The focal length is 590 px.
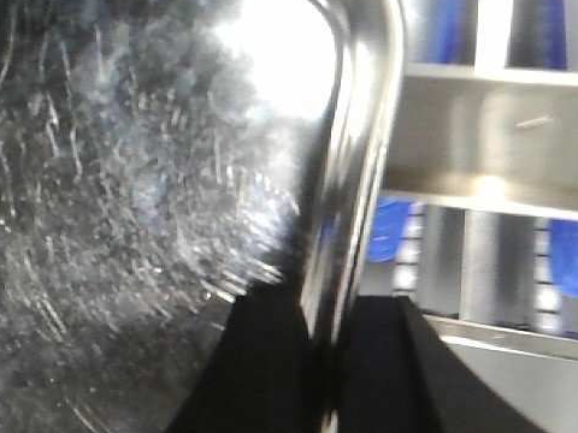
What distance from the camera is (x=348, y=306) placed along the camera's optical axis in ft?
0.36

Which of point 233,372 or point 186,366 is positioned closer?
point 233,372

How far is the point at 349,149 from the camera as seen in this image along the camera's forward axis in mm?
129

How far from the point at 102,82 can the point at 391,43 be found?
0.06 metres

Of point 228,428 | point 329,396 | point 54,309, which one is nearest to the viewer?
point 228,428

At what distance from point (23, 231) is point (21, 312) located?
18 millimetres

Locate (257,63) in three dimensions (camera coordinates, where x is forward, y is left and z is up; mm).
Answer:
(132, 7, 34)

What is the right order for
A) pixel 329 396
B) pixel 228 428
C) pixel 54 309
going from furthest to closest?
pixel 54 309 > pixel 329 396 > pixel 228 428

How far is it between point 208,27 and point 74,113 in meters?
0.04

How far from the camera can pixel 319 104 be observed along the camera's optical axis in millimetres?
133

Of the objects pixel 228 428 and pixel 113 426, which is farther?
pixel 113 426

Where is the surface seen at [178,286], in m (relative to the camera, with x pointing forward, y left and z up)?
(0.135, 0.024, -0.016)

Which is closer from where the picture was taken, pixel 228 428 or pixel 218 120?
pixel 228 428

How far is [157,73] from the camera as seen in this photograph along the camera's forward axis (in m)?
0.13

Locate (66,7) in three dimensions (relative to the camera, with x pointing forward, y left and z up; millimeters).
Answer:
(134, 50, 47)

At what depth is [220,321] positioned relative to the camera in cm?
13.9

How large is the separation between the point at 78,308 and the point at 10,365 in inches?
0.78

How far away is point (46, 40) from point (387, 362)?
0.10 metres

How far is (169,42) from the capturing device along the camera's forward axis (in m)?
0.13

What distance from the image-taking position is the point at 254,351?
0.10 m

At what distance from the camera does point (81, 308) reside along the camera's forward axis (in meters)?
0.14

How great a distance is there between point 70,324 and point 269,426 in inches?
2.91

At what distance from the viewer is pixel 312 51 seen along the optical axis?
131mm
